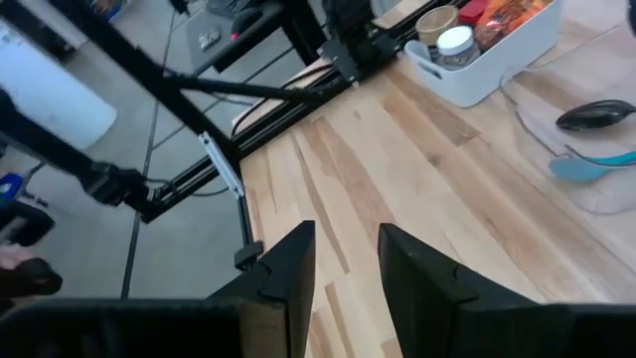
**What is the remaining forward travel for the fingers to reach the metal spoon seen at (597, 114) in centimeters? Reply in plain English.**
29.1 centimeters in the pointing direction.

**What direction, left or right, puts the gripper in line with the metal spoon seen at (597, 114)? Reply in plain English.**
Right, judging by the image.

